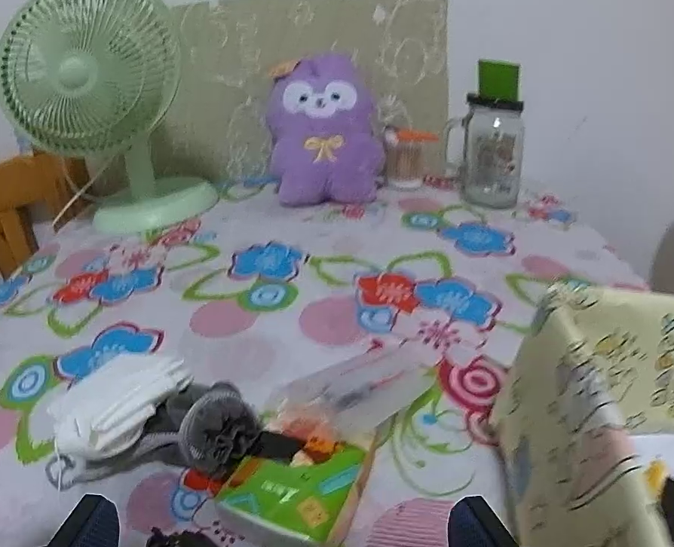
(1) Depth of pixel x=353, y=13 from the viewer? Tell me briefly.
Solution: From the lens, pixel x=353, y=13 is about 22.9 inches away.
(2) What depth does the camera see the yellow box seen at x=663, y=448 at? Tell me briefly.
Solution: Measured from the camera, the yellow box seen at x=663, y=448 is 8.2 inches away.
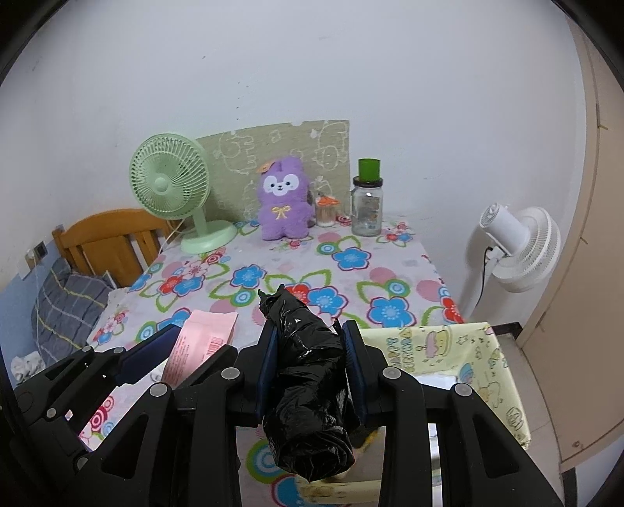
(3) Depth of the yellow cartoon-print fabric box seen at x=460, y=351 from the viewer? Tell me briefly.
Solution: From the lens, the yellow cartoon-print fabric box seen at x=460, y=351 is about 8.8 inches away.
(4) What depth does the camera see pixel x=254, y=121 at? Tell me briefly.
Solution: Measured from the camera, pixel x=254, y=121 is 21.8 inches away.
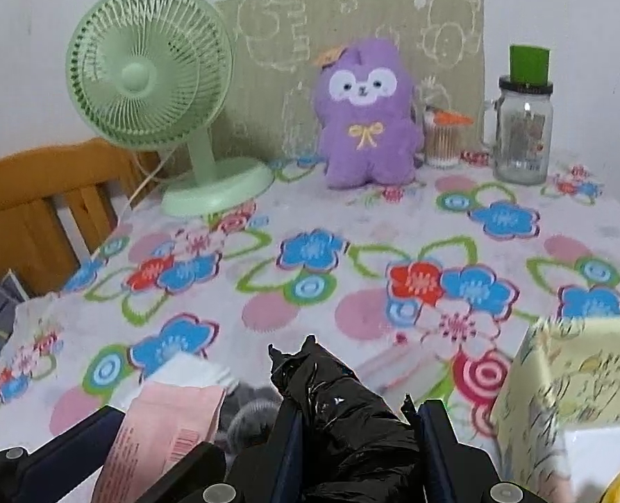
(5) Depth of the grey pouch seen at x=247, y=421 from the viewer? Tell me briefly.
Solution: From the lens, the grey pouch seen at x=247, y=421 is about 9.1 inches away.
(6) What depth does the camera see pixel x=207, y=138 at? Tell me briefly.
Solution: Measured from the camera, pixel x=207, y=138 is 23.1 inches away.
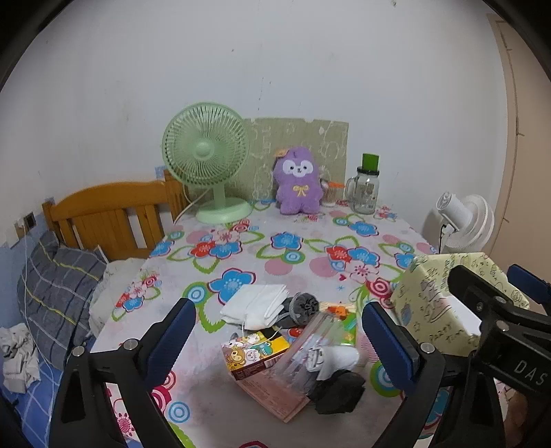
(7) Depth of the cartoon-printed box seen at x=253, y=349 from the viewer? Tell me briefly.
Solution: From the lens, the cartoon-printed box seen at x=253, y=349 is about 8.4 inches away.
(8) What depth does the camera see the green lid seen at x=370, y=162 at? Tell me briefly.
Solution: Measured from the camera, the green lid seen at x=370, y=162 is 21.6 inches away.
